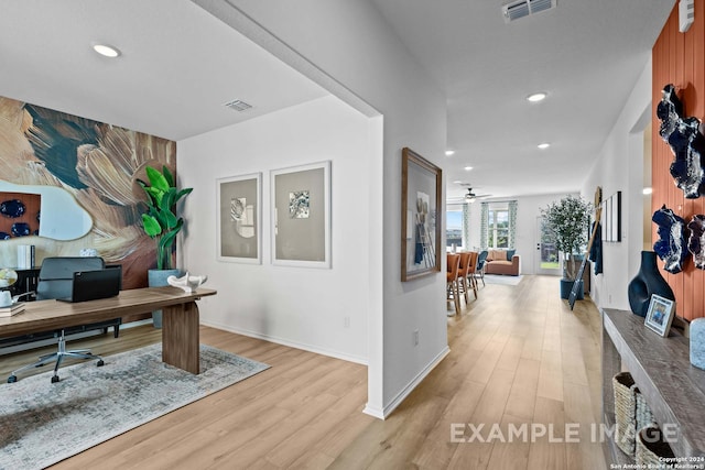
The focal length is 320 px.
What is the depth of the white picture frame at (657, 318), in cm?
153.8
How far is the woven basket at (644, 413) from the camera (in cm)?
156.4
